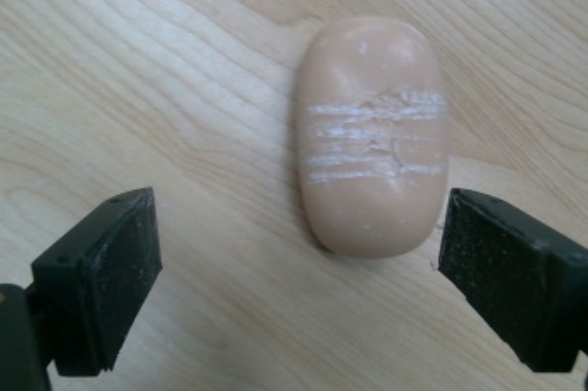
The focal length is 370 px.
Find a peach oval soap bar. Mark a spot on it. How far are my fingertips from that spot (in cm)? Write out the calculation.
Where the fingertips would meet: at (308, 219), depth ~ 11.2 cm
Peach oval soap bar: at (370, 109), depth ~ 12.7 cm
Forward = object depth - fingertip depth = 12.7 - 11.2 = 1.5 cm
Right of the fingertips ~ 2.3 cm
Down from the fingertips ~ -3.7 cm
Total distance = sqrt(forward**2 + right**2 + down**2) = sqrt(1.5**2 + 2.3**2 + (-3.7)**2) = 4.6 cm
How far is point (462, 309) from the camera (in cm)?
15.9
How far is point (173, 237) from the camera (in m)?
0.15
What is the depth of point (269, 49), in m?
0.15
